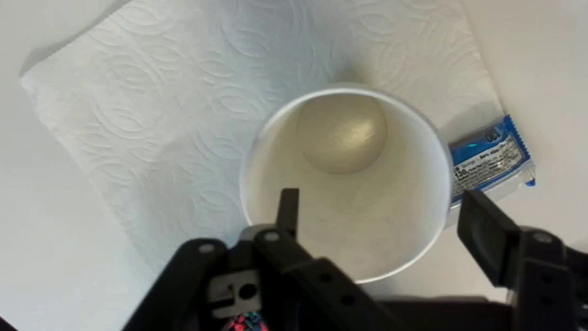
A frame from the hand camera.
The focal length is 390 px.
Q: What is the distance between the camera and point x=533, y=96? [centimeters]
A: 25.0 cm
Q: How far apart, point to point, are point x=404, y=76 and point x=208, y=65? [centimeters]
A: 12.9 cm
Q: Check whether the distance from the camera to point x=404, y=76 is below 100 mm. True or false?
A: False
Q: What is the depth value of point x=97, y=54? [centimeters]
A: 26.9 cm
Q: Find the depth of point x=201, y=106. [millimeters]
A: 274 mm
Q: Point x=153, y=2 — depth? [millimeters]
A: 254 mm
